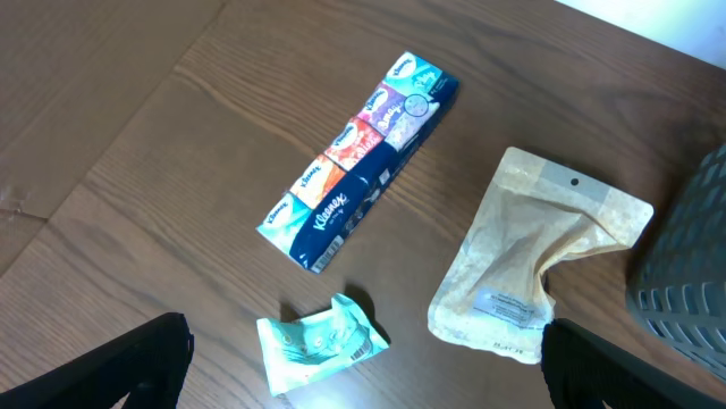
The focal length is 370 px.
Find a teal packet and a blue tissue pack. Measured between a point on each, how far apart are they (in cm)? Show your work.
Teal packet: pixel (313, 345), depth ≈ 37.9 cm
Blue tissue pack: pixel (369, 152), depth ≈ 39.1 cm
Offset in the image plane ≈ 20.8 cm
Depth offset = 39.1 − 37.9 = 1.2 cm
Total distance = √(offset in the image plane² + depth offset²) = √(20.8² + 1.2²) = 20.8 cm
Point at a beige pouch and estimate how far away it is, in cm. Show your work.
Pixel: (553, 216)
Edges: (496, 351), (582, 175)
Span in pixels = √((582 − 496)² + (351 − 175)²) = 196 px
Real span ≈ 20.3 cm
Depth = focal length × real span ÷ span in pixels = 370 × 20.3 ÷ 196 = 38.3 cm
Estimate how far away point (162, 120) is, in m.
0.497
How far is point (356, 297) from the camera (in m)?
0.413
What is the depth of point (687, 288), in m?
0.288
